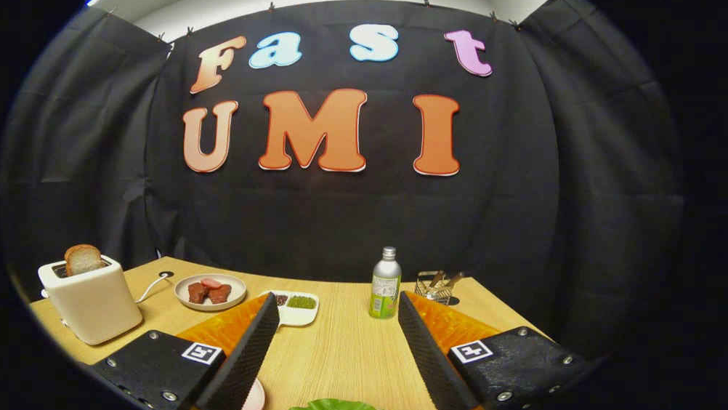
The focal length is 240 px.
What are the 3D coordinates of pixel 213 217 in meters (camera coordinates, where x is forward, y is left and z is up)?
(0.810, 0.593, -0.063)

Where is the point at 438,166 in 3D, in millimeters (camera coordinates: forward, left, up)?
(724, -239, 139)

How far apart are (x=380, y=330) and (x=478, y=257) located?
1.640 feet

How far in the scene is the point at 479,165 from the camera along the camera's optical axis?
0.716 m

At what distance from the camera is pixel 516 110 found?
0.680 metres

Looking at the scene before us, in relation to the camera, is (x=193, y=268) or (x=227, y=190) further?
(x=227, y=190)

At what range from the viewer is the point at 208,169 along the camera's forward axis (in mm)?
792

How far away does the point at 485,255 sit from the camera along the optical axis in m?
0.738

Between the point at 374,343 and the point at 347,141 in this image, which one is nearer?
the point at 374,343

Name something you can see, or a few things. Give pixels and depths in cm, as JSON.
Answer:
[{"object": "wooden table", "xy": [342, 355], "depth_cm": 32.4}]

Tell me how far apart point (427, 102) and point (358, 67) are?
28.6 cm

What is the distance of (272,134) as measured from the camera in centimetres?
74.7

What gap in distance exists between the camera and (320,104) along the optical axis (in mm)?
733

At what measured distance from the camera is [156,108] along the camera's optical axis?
77.6cm

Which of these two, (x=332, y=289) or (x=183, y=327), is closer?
(x=183, y=327)

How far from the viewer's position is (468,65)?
2.272ft

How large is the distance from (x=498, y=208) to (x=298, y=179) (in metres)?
0.683

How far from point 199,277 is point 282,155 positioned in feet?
1.711
